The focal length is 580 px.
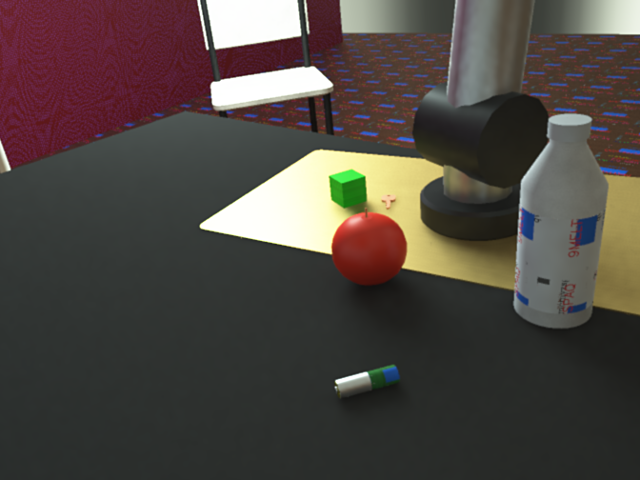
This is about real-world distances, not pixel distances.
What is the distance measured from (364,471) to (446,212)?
0.341 m

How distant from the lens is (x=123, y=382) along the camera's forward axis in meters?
0.501

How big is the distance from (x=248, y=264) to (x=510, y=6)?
1.249 feet

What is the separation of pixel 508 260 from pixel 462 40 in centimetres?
23.1

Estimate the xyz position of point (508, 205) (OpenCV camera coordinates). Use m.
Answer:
(0.206, -0.038, 0.652)

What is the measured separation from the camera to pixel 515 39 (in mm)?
591

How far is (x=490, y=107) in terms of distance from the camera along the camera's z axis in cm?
59.9

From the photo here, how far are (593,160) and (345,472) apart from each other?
30.0 centimetres

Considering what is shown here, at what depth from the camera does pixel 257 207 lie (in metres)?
0.807

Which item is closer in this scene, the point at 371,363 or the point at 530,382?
the point at 530,382

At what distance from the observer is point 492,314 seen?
1.767ft

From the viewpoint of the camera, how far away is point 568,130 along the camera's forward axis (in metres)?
0.448

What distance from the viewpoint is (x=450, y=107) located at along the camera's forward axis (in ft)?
2.093

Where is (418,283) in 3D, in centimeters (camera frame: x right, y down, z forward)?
(10.0, 4.4, 59.7)

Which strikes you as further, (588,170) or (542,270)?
(542,270)

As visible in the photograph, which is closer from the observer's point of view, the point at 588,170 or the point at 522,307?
the point at 588,170

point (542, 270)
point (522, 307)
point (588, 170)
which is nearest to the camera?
point (588, 170)

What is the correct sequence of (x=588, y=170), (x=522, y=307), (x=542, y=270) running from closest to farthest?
(x=588, y=170) < (x=542, y=270) < (x=522, y=307)

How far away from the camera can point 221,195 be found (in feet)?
2.836

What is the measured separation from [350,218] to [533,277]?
179 millimetres

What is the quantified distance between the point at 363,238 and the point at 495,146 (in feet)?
0.576

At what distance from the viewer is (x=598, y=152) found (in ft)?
8.102

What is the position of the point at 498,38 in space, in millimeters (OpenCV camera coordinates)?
(177, -200, 587)
